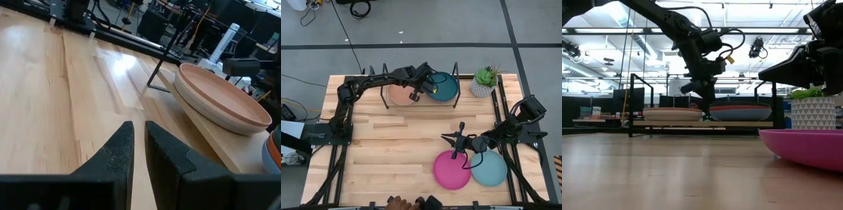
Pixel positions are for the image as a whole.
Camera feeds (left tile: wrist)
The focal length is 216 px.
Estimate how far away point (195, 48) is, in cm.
417.8
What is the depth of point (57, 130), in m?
0.253
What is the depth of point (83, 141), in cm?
25.6
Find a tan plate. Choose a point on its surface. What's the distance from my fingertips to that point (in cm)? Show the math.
Where the fingertips would meet: pixel (141, 128), depth ≈ 10.9 cm
Tan plate: pixel (222, 93), depth ≈ 44.9 cm
Forward = object depth - fingertip depth = 44.9 - 10.9 = 34.0 cm
Right of the fingertips ≈ 20.2 cm
Down from the fingertips ≈ -1.5 cm
Total distance = sqrt(forward^2 + right^2 + down^2) = sqrt(34.0^2 + 20.2^2 + (-1.5)^2) = 39.6 cm
